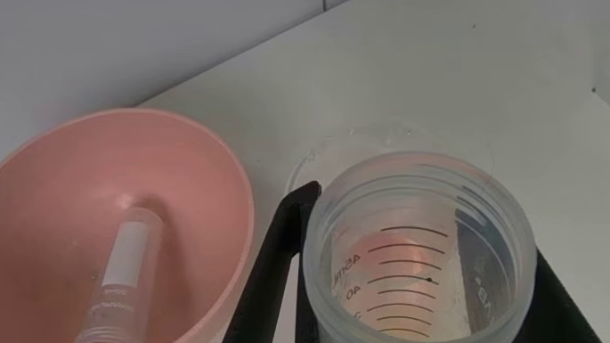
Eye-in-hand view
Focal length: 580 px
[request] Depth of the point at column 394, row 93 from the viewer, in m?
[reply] approximately 0.409m
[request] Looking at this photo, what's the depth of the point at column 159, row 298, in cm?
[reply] approximately 33.2cm
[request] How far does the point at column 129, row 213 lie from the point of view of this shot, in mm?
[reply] approximately 337mm
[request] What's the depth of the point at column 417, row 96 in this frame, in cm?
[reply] approximately 40.5cm
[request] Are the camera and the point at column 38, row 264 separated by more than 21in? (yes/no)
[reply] no
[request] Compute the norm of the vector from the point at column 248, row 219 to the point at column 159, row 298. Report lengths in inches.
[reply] approximately 3.6in
